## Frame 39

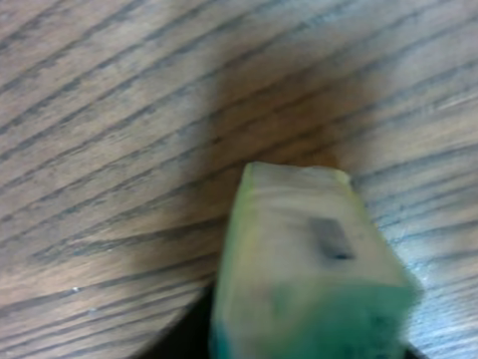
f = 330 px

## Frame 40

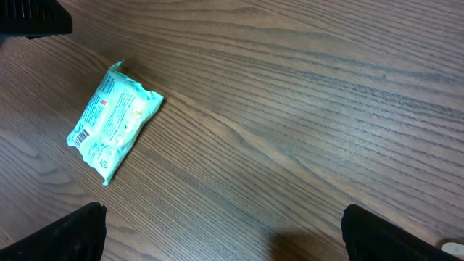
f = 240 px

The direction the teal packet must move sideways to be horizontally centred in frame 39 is left.
